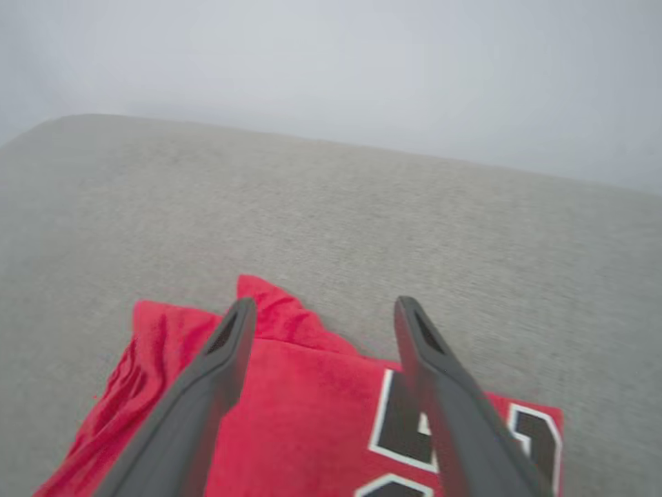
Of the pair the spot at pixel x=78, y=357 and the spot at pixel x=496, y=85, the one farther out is the spot at pixel x=496, y=85.
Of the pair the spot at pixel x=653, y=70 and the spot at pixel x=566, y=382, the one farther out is the spot at pixel x=653, y=70.
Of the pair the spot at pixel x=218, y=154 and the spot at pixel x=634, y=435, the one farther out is the spot at pixel x=218, y=154.
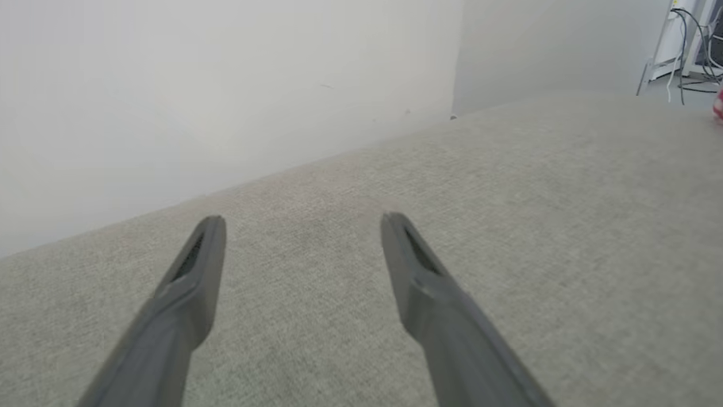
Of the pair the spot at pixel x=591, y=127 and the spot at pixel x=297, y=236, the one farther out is the spot at pixel x=591, y=127.
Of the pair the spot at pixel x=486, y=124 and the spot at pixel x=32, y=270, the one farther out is the spot at pixel x=486, y=124.
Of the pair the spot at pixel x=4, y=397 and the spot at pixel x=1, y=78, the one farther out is the spot at pixel x=1, y=78.
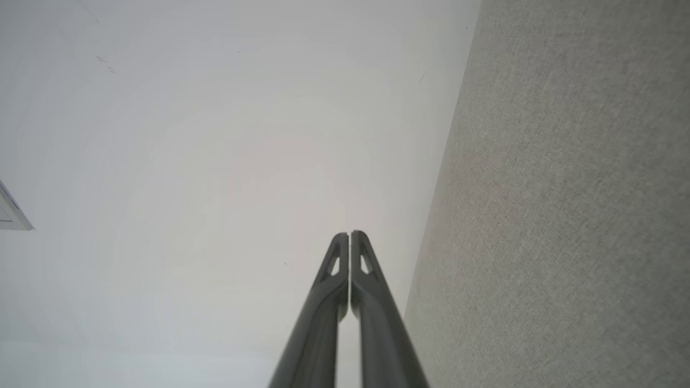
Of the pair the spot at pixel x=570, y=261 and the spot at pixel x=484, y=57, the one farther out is the spot at pixel x=484, y=57.
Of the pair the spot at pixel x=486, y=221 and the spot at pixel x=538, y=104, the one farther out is the spot at pixel x=486, y=221.
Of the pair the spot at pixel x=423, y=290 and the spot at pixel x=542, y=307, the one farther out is the spot at pixel x=423, y=290.
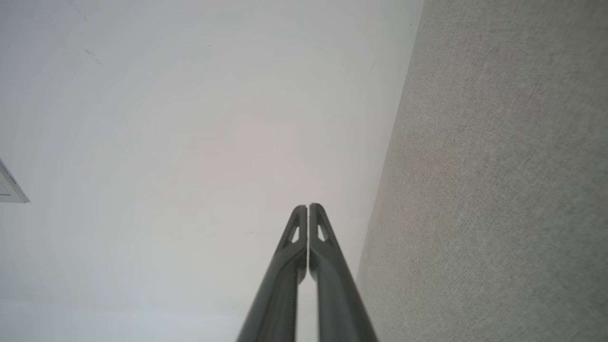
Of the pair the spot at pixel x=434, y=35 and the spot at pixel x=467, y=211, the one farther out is the spot at pixel x=434, y=35.
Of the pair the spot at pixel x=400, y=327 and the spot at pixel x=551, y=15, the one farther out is the spot at pixel x=400, y=327.
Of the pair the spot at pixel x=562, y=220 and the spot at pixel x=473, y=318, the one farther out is the spot at pixel x=473, y=318.
